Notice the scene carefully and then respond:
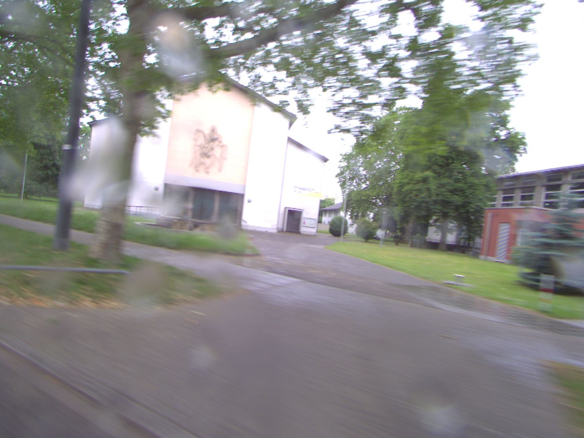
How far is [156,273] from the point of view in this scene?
7053mm

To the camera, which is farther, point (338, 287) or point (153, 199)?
point (153, 199)

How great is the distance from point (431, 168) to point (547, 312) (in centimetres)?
2962

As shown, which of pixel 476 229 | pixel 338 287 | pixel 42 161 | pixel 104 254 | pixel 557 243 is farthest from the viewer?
pixel 42 161

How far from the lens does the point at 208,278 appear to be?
795 cm

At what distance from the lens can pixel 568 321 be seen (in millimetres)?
8761

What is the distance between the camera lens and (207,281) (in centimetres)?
738

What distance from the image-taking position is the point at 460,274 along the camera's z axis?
15.9m

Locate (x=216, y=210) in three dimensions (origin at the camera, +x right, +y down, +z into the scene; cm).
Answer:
(-792, -90, 3719)

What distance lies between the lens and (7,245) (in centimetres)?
844

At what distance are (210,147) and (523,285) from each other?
2980cm

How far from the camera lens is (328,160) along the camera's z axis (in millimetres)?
46151

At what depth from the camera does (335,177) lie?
6039 cm

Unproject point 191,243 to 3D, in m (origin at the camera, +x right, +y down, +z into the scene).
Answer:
(-3.75, 0.88, 13.21)

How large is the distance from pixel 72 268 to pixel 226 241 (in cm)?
1085

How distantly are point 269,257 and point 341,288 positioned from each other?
23.5 feet

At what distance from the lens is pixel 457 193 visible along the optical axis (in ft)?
103

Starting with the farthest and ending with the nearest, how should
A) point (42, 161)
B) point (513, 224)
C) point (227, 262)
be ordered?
point (42, 161)
point (513, 224)
point (227, 262)

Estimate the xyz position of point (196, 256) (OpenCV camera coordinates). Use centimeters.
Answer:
(-310, 116, 1149)

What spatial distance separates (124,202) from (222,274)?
121 inches

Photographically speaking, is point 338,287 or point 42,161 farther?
point 42,161

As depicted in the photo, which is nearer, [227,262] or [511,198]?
[227,262]

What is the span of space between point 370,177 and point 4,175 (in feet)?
153
